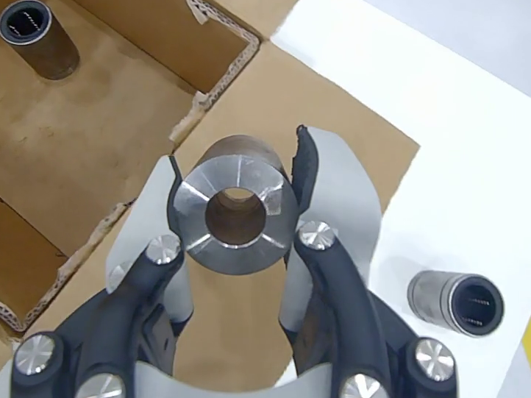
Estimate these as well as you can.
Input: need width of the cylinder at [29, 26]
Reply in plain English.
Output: The breadth of the cylinder at [29, 26] is about 48 millimeters.
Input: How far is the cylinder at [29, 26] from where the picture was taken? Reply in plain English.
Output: The camera is separated from the cylinder at [29, 26] by 347 millimeters.
